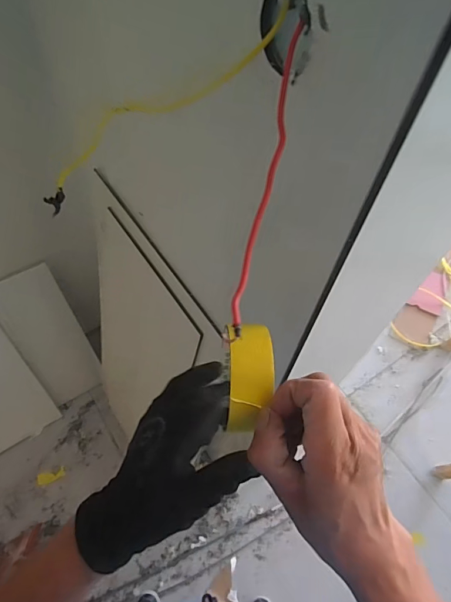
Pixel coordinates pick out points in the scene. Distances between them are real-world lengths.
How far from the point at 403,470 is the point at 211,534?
688mm

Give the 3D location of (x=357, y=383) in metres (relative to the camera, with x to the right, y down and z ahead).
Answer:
(0.511, 0.316, 1.533)

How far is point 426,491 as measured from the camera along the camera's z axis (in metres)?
1.327

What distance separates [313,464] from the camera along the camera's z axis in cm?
23.3

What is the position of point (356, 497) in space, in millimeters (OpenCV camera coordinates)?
(77, 116, 235)

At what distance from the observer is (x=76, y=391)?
1.463m

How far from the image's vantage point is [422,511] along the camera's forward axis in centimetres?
131.9

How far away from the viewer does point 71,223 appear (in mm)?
1227

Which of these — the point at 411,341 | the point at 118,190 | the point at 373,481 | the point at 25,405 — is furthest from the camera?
the point at 411,341

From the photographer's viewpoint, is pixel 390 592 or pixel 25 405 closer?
pixel 390 592

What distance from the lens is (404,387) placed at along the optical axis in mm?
1486

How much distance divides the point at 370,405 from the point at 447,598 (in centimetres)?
60.1

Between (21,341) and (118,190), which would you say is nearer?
(118,190)

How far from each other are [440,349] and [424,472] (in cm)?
46.9

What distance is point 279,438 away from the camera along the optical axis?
0.818 ft

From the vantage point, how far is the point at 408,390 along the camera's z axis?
4.854ft

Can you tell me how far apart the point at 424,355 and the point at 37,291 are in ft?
4.650

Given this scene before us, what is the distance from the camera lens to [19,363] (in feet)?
4.358

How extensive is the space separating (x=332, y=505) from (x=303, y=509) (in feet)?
0.070

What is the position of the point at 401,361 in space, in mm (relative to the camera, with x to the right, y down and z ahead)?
(685, 237, 1547)

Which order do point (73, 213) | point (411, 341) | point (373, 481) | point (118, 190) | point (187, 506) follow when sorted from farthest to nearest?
point (411, 341), point (73, 213), point (118, 190), point (187, 506), point (373, 481)

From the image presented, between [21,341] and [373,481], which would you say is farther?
[21,341]

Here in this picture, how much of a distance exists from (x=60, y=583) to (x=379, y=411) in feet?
4.493
